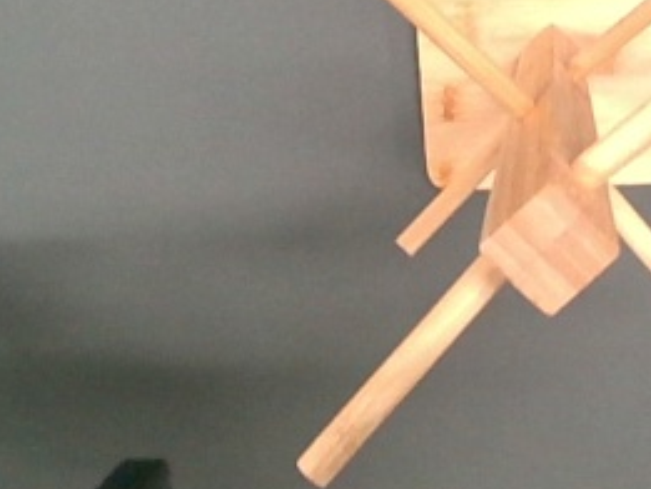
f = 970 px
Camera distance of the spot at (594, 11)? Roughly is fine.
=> 52 cm.
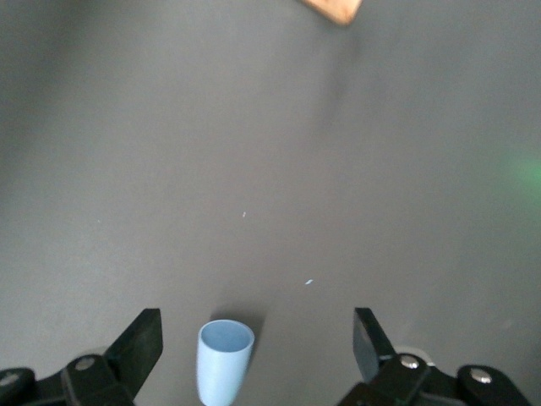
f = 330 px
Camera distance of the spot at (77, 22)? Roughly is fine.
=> 42 cm.
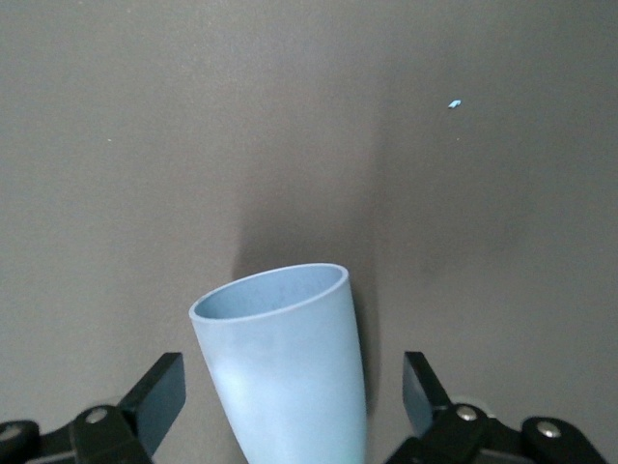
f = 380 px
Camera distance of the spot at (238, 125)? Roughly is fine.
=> 22 cm.
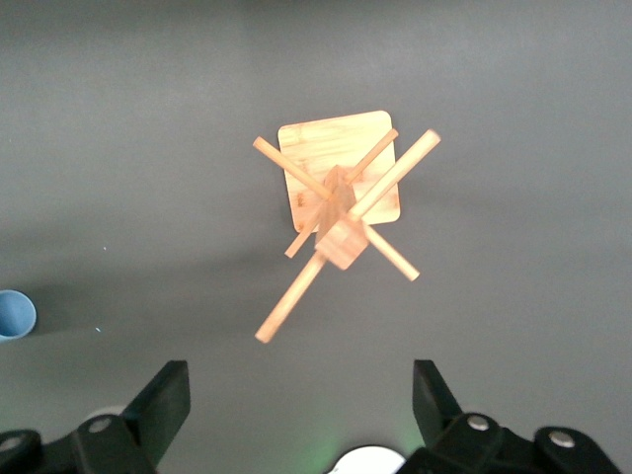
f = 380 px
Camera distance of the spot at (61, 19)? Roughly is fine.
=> 53 cm.
